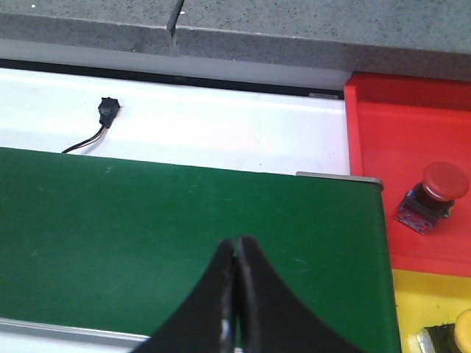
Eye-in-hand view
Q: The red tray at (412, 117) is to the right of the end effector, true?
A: yep
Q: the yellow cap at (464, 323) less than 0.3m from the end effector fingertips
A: yep
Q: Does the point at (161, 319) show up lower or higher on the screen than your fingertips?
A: The point at (161, 319) is lower in the camera image.
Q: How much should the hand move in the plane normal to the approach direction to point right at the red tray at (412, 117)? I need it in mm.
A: Shift 224mm right and 32mm down.
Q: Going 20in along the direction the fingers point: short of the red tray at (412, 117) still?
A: nope
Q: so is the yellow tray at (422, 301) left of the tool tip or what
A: nope
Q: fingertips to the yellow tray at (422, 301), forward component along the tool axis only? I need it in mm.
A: Around 178mm forward.
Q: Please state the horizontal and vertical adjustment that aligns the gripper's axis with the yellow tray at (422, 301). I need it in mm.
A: Go 172mm right and 165mm down.
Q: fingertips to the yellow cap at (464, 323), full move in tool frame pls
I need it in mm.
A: You'd move 160mm right, 123mm down and 106mm forward.
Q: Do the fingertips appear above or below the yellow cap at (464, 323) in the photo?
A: In the photo, the fingertips are above the yellow cap at (464, 323).
